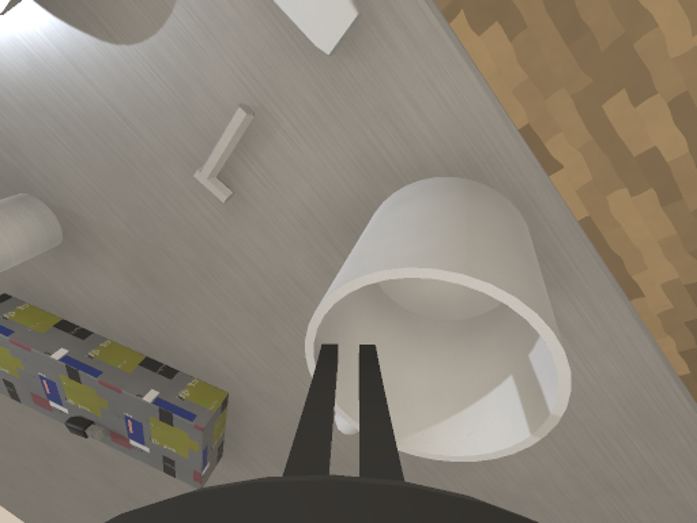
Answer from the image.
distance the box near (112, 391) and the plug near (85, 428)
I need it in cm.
Roughly 6.2 cm
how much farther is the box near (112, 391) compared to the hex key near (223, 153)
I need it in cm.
Roughly 9.5 cm
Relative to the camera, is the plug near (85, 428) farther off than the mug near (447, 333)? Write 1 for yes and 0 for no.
1
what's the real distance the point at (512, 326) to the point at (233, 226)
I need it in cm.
Roughly 15.0 cm
